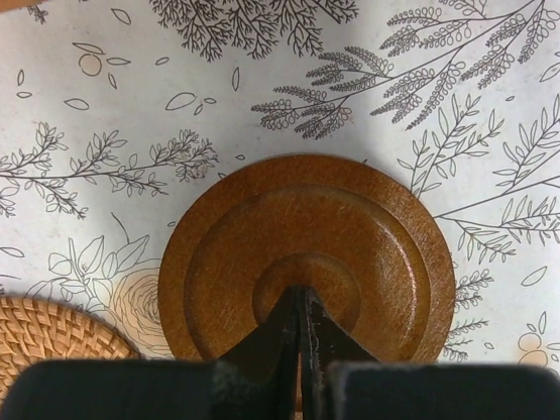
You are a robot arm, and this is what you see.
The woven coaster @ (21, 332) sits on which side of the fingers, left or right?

I'd say left.

